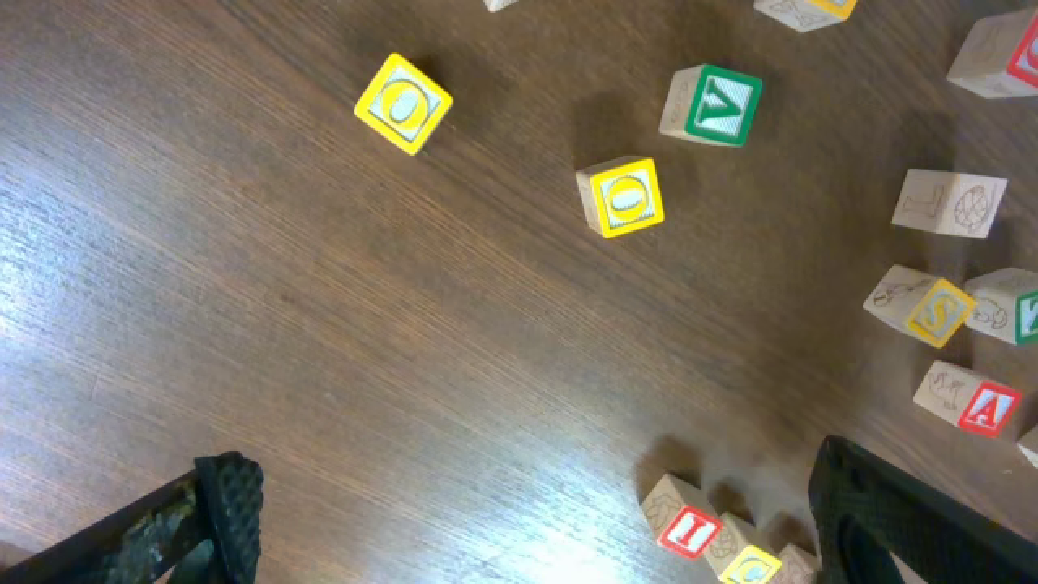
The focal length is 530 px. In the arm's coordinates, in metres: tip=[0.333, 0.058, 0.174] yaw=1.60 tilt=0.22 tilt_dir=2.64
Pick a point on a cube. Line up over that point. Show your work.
Cube: pixel (986, 404)
Where the gripper would land: (478, 264)
Offset right in the picture ≈ 0.291 m
Offset up in the picture ≈ -0.082 m
Picture right, in the arm's axes = (cos(yaw), sin(yaw)) = (cos(1.60), sin(1.60)) = (-0.029, 1.000)
Picture up, in the arm's axes = (-sin(yaw), cos(yaw)) = (-1.000, -0.029)
Move = offset right * picture right + offset up * picture up = 0.291 * (-0.029, 1.000) + (-0.082) * (-1.000, -0.029) = (0.074, 0.293) m
Goal = tip + move = (0.333, 0.058) + (0.074, 0.293) = (0.407, 0.351) m
Length of the move = sqrt(0.074^2 + 0.293^2) = 0.302 m
Lined up to begin with (within 0.02 m)? 0.302 >= 0.02, so no
